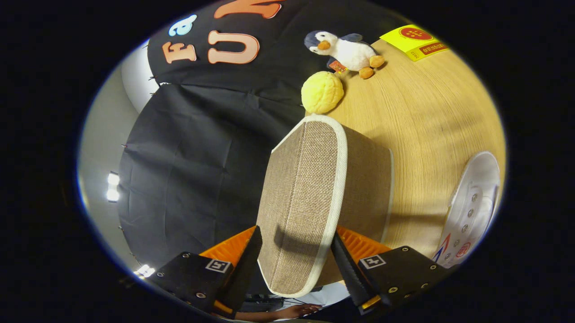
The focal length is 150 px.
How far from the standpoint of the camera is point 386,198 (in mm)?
196

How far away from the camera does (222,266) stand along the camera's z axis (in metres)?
0.061

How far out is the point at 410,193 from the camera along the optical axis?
173 millimetres

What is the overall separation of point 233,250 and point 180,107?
127.0 cm

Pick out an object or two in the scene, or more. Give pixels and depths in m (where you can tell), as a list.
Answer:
- storage box lid (301,188)
- yellow round plush (322,92): 0.374 m
- wooden table (426,121)
- penguin plush (346,52)
- white shoe (472,211)

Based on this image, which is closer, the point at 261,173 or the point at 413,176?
the point at 413,176

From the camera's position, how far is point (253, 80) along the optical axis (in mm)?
782

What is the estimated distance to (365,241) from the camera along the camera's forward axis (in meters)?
0.095

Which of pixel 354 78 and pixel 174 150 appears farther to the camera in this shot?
pixel 174 150

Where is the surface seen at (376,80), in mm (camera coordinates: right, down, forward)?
(220, -261, 273)

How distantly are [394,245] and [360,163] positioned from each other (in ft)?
0.565

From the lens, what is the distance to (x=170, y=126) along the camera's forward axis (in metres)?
0.791

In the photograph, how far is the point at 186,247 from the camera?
687 mm

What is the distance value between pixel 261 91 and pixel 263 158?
53.7cm

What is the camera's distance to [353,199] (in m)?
0.155

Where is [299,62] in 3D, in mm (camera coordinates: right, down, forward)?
(40, -625, 574)

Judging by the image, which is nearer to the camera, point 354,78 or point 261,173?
point 354,78

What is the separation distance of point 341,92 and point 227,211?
932mm
